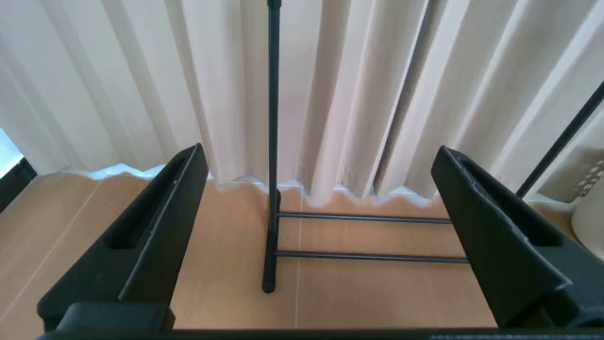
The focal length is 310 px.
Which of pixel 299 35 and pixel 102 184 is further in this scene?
pixel 102 184

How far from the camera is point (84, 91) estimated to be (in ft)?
3.348

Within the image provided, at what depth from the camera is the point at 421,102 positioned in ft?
3.056

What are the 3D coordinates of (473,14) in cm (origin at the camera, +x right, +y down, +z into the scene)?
(45.3, -40.2, 79.5)

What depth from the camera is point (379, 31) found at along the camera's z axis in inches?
33.23

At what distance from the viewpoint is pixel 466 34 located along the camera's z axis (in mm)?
831

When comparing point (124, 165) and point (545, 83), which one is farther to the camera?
point (124, 165)

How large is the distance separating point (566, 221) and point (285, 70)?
123.8 centimetres

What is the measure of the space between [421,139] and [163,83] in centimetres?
88.6

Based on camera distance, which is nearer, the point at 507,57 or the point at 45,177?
the point at 507,57

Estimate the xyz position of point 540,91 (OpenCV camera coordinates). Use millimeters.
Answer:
(700, -227, 885)

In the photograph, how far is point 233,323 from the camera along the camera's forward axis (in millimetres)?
871

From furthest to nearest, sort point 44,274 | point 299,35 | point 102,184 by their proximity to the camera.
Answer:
1. point 102,184
2. point 44,274
3. point 299,35

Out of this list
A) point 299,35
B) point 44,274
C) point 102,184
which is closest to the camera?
point 299,35

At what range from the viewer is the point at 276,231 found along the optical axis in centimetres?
108.5

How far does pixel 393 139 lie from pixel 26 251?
127.7 centimetres

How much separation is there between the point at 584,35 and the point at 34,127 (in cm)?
174.0

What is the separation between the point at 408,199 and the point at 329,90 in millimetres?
616

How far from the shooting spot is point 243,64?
941mm

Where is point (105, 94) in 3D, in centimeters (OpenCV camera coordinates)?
(-64.8, -24.9, 102.4)

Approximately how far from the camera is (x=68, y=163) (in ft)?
4.144

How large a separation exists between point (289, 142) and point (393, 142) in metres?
0.355

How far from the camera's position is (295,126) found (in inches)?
41.51
